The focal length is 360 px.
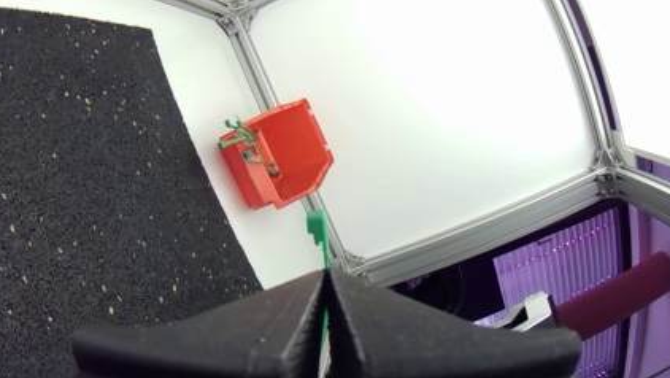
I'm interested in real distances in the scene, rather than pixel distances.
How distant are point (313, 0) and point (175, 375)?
86.4 cm

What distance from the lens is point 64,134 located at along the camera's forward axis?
0.259 m

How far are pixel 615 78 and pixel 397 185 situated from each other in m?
0.593

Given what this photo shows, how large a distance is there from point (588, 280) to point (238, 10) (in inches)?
126.98

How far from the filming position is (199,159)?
1.560 feet

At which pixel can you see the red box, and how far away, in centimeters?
[284, 161], 74.5 centimeters

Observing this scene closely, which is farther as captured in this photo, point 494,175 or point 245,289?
point 494,175

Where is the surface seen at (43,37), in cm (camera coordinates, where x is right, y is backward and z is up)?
(-28.9, -24.7, 15.0)

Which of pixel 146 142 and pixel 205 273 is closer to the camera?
pixel 146 142

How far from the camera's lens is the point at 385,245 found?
2.936ft

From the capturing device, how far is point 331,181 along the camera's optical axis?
87.3cm

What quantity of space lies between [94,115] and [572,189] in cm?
94.8

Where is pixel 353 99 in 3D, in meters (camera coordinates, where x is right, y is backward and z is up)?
(0.043, -0.814, 0.207)

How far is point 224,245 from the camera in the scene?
464 mm

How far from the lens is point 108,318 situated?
0.806 ft

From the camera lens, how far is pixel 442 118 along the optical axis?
794mm

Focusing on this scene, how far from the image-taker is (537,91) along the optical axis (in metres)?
0.738
